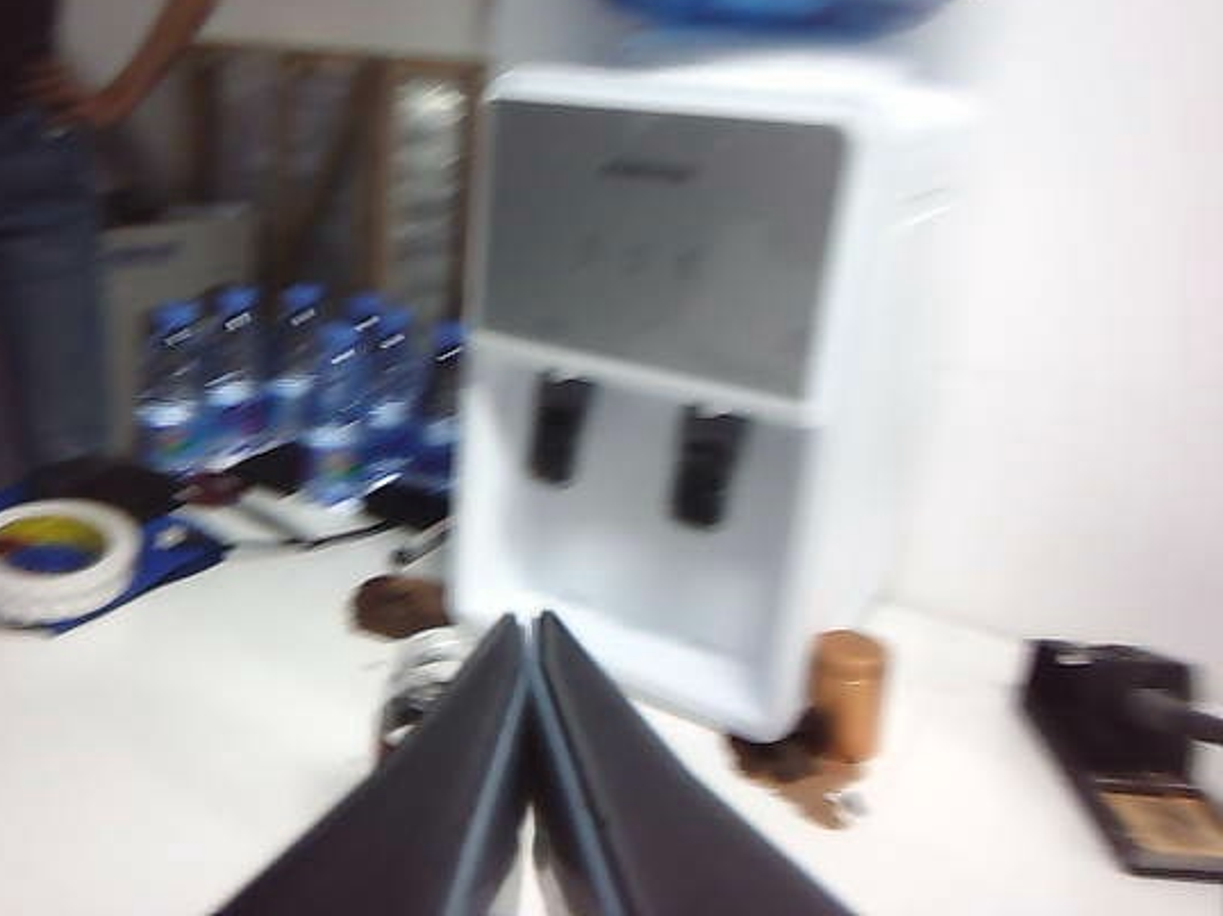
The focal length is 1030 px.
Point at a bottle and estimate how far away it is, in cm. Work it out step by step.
Location: (337, 437)
Endpoints: (332, 505), (336, 323)
Apparent size = √((336 - 332)² + (505 - 323)²) = 182 px
Physical size ≈ 16.9 cm
Depth = focal length · physical size / apparent size = 1030 · 16.9 / 182 = 95.6 cm
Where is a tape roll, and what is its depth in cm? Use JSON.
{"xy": [3, 587], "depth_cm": 70.7}
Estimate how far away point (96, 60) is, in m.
2.62
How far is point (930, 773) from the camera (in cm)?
64.7
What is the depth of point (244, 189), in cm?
253.2
